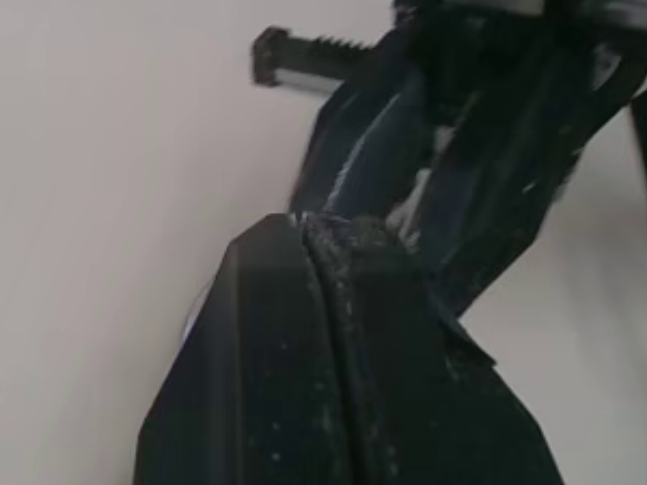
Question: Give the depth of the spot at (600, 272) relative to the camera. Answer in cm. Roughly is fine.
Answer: I'd estimate 32 cm.

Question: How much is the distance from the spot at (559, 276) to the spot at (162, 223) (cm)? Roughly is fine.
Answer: 14 cm

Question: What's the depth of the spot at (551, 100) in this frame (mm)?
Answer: 146 mm.

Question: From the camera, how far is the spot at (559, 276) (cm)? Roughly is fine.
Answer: Around 32 cm.

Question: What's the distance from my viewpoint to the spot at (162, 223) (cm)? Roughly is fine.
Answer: Around 29 cm.

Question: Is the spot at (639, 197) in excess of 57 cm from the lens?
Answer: No

